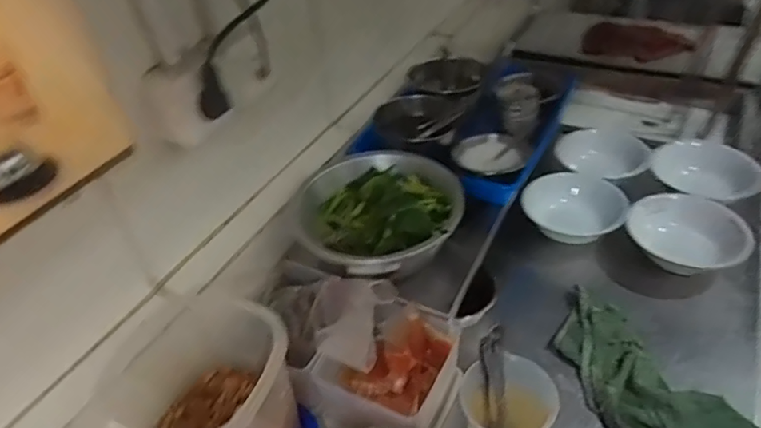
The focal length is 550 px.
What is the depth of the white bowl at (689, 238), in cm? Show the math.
Edge pixels: (627, 232), (753, 233)
True span ≈ 18.8 cm
Span in the image = √((753 − 627)² + (233 − 232)²) = 126 px
Distance from the camera = focal length × true span ÷ span in the image = 550 × 18.8 ÷ 126 = 82.1 cm
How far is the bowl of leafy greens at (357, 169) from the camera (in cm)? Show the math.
Edge pixels: (292, 211), (464, 211)
True span ≈ 22.9 cm
Span in the image = 464 − 292 = 172 px
Distance from the camera = focal length × true span ÷ span in the image = 550 × 22.9 ÷ 172 = 73.2 cm
